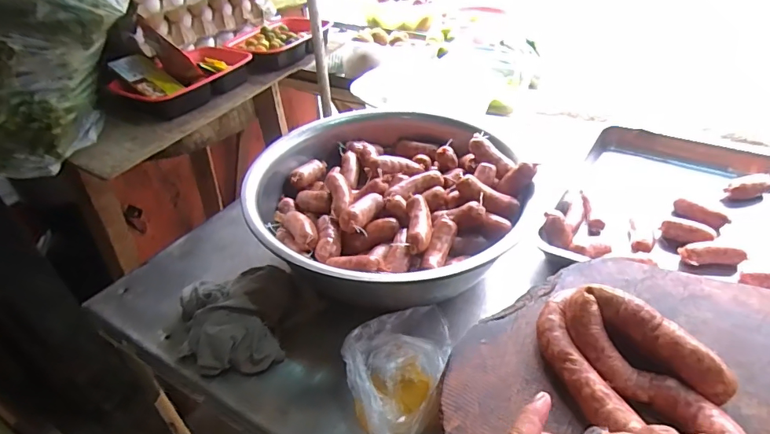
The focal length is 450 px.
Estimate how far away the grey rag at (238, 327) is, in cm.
54.6
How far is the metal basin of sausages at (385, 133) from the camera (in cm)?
61.8
